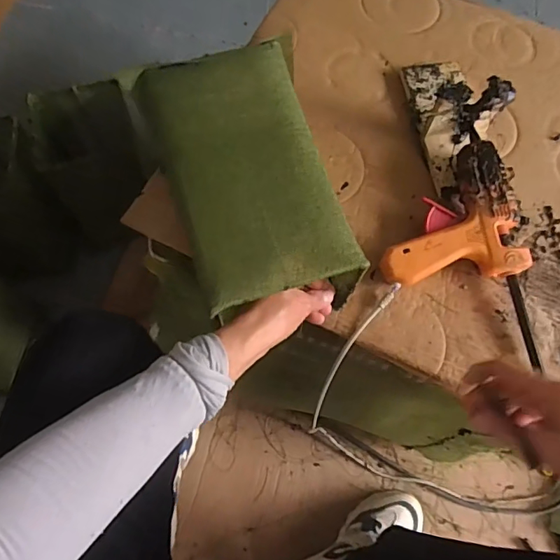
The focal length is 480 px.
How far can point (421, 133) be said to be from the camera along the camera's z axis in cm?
60.3

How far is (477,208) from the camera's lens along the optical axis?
53.9 cm

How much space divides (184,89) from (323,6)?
0.365 meters

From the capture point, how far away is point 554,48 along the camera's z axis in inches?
27.20

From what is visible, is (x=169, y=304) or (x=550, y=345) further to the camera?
(x=169, y=304)

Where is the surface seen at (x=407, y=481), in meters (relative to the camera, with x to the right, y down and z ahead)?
(0.206, 0.327, 0.784)

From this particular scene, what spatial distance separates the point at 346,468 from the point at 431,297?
0.379 metres

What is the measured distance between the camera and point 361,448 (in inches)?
31.55

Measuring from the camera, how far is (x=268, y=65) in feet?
1.526

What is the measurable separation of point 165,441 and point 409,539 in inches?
17.88

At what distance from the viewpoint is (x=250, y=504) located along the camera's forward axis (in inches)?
29.96

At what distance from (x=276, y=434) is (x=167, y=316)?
1.056ft

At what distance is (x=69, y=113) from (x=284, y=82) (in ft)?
1.558

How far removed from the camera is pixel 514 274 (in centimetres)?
54.8

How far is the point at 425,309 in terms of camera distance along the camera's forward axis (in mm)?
539

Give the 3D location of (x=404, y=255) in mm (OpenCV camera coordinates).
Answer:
(135, -26, 523)

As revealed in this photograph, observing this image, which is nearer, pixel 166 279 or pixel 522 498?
pixel 166 279

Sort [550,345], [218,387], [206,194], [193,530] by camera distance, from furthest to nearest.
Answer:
[193,530] > [550,345] > [206,194] > [218,387]

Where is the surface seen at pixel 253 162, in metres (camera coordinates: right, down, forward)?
(-0.024, -0.105, 0.431)

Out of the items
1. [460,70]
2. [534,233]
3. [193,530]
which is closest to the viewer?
[534,233]

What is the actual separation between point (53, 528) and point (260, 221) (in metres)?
0.260

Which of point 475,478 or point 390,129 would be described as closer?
point 390,129

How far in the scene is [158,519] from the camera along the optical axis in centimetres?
45.7
